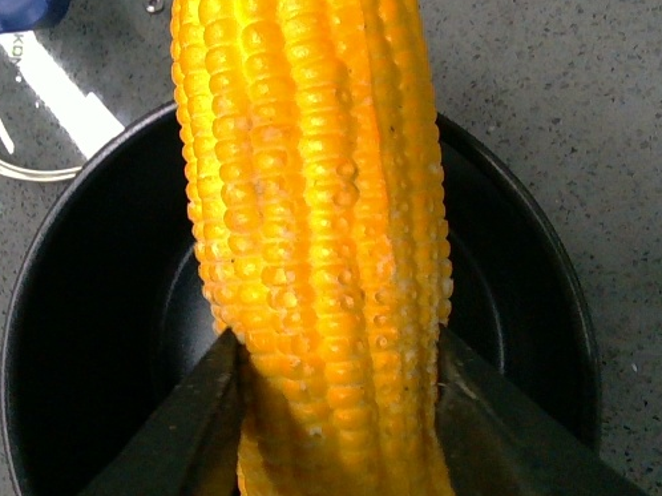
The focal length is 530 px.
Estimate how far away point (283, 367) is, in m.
0.09
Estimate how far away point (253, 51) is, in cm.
8.9
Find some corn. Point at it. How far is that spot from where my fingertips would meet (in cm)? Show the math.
Where the fingertips would meet: at (321, 336), depth: about 10.0 cm
Corn: at (301, 71), depth: about 8.8 cm
Ahead = object depth - fingertip depth = 8.8 - 10.0 = -1.2 cm
Right of the fingertips: about -0.4 cm
Down from the fingertips: about -4.7 cm
Straight-line distance = sqrt(ahead^2 + right^2 + down^2) = sqrt((-1.2)^2 + (-0.4)^2 + (-4.7)^2) = 4.9 cm
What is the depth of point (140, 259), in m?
0.21
